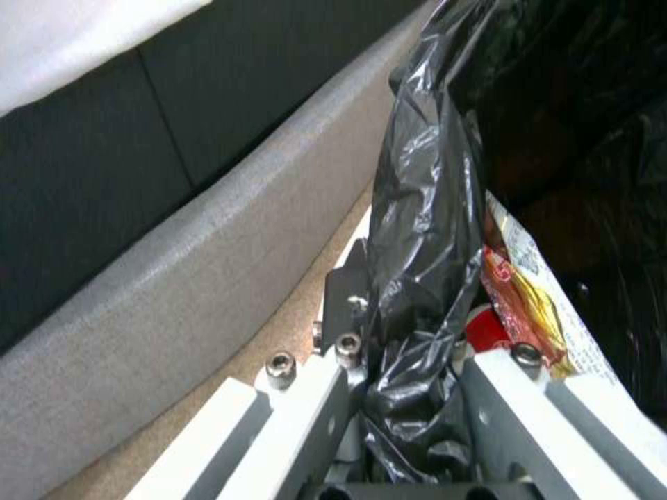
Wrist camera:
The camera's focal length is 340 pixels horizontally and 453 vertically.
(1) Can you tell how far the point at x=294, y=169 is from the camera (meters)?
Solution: 0.422 m
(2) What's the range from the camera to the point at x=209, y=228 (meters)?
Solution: 0.359 m
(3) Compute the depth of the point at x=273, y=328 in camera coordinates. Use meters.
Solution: 0.490 m
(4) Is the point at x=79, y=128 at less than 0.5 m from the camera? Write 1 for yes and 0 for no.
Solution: 1
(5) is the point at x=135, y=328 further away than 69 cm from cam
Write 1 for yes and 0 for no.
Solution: 0
